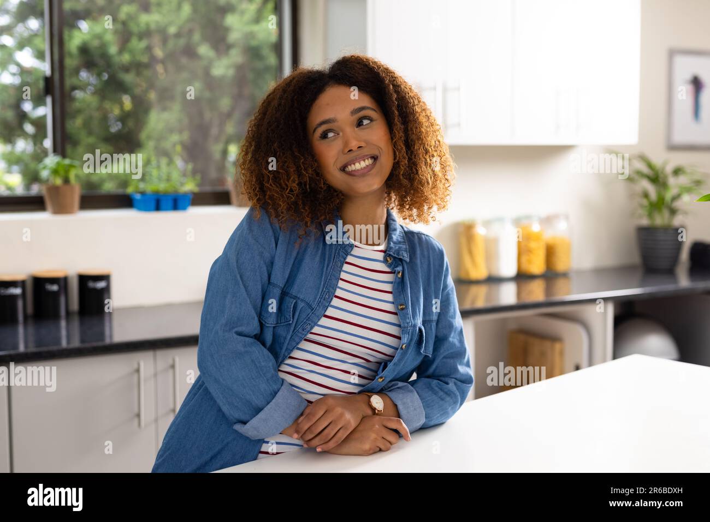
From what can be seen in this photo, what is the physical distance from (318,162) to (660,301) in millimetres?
2646

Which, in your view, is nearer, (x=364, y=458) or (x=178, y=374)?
(x=364, y=458)

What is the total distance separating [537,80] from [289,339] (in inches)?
80.1

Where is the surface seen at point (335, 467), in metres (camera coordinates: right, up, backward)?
(-0.03, -0.31, -1.11)

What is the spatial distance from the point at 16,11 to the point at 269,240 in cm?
176

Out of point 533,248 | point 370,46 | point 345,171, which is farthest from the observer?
point 533,248

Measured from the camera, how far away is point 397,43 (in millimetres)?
2572

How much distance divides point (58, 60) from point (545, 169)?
2.12m

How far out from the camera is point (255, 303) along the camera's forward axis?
1.27m

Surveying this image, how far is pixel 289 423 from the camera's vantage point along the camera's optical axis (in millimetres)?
1221

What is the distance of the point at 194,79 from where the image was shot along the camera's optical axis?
2.85 meters

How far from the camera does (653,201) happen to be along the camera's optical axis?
3.60 meters

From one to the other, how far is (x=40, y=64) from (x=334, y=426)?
1.99m

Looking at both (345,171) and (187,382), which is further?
(187,382)

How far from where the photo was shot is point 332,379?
1.31 meters

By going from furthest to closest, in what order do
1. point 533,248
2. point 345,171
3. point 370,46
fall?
1. point 533,248
2. point 370,46
3. point 345,171

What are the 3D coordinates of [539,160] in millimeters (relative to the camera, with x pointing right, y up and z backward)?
(853, 466, -3379)

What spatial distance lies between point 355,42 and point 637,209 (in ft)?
6.02

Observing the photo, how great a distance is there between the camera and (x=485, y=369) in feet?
10.7

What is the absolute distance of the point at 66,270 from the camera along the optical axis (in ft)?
7.95

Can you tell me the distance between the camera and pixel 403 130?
1442mm

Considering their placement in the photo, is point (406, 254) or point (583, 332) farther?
point (583, 332)

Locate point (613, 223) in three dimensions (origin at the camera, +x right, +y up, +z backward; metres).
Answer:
(1.28, 0.18, -3.64)
